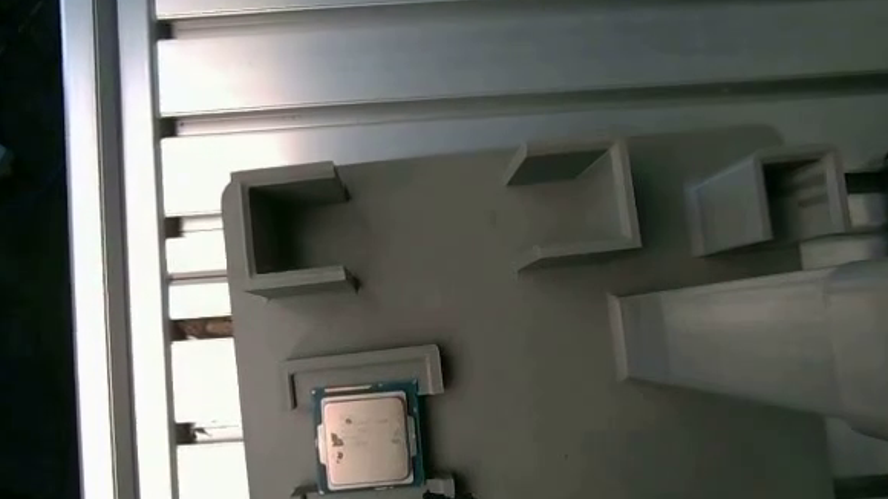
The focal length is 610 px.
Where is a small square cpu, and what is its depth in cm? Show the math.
Pixel: (368, 424)
Edges: (364, 385), (372, 489)
Size in pixels = √((372 − 364)² + (489 − 385)²) = 104 px
Physical size ≈ 3.6 cm
Distance = focal length × physical size ÷ size in pixels = 610 × 3.6 ÷ 104 = 21.1 cm
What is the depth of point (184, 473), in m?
0.230
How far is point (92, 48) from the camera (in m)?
0.235
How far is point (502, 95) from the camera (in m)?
0.239
